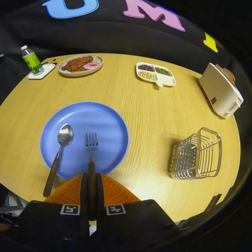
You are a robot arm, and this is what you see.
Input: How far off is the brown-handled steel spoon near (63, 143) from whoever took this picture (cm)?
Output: 24.1
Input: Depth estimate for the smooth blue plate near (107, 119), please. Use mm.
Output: 291
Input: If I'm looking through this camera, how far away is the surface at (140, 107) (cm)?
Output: 33.5
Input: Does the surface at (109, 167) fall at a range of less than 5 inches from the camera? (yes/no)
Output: no
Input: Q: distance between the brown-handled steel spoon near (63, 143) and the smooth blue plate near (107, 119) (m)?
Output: 0.132
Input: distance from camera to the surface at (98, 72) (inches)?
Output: 16.7
